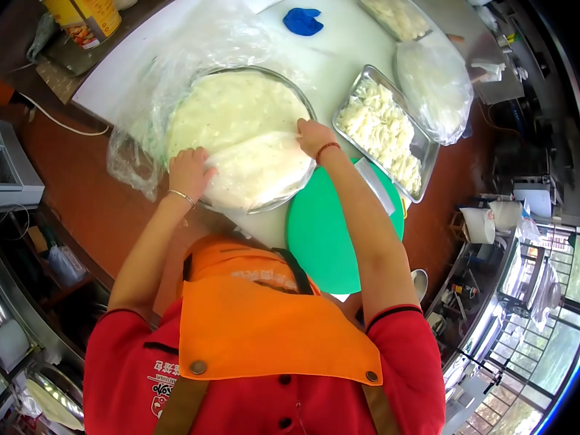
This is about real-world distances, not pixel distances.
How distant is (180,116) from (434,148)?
909mm

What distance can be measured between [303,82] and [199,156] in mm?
408

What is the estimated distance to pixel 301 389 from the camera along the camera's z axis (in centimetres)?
16.3

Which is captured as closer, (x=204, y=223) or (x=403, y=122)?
(x=403, y=122)

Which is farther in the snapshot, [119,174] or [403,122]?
[403,122]

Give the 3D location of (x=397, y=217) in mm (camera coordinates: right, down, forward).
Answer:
(358, -2, 678)

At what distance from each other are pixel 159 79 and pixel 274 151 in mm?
341

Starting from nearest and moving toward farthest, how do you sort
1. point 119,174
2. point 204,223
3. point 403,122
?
point 119,174 → point 403,122 → point 204,223

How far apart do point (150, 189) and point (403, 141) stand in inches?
31.92

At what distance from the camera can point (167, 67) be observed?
1.214 feet

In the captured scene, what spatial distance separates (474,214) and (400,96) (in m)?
1.934

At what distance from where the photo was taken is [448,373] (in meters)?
0.977

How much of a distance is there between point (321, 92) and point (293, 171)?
0.288m

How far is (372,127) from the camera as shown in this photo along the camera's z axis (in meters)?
0.651

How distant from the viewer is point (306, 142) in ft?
1.617

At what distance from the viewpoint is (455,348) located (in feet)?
3.763

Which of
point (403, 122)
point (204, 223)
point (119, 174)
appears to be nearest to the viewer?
point (119, 174)

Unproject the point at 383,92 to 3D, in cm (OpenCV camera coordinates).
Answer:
(35.1, -45.1, 66.7)

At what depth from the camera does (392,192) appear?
66.3cm

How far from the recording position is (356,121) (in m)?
0.607

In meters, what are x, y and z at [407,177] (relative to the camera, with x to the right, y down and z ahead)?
(0.418, -0.140, 0.699)

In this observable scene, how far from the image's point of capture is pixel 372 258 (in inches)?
12.73
